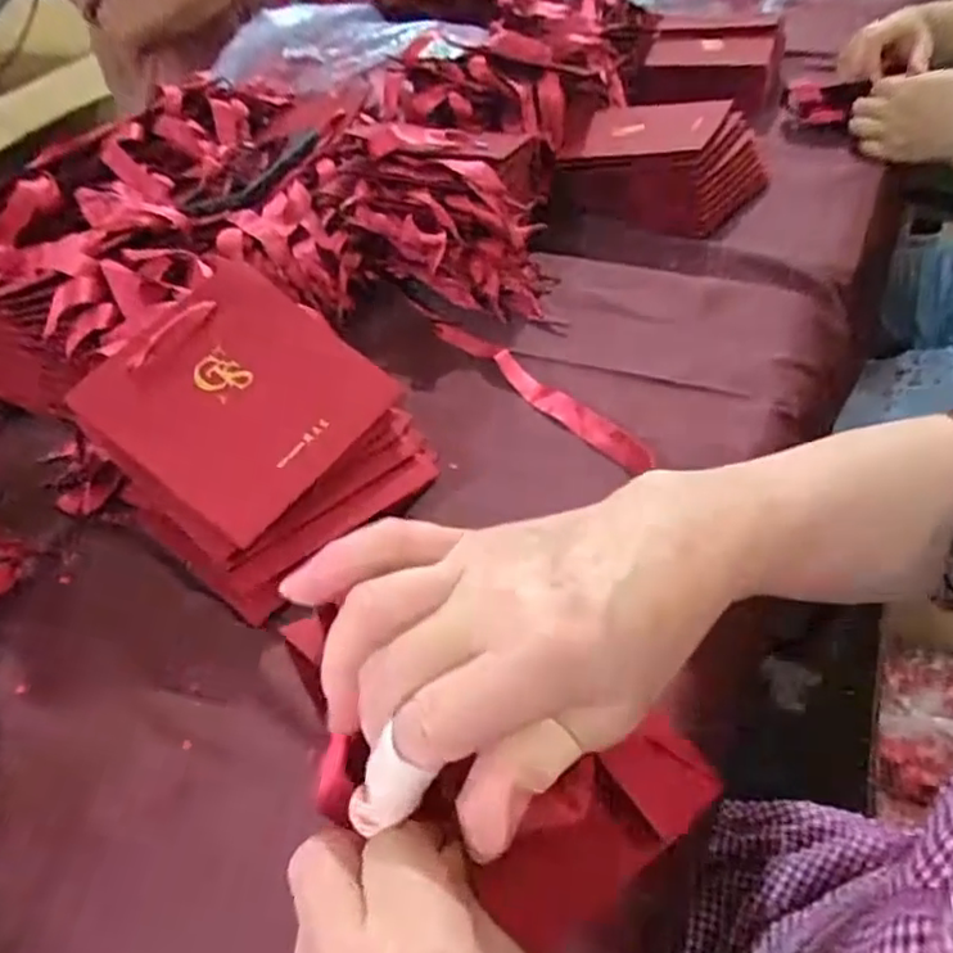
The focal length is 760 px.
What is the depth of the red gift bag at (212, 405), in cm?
46.0
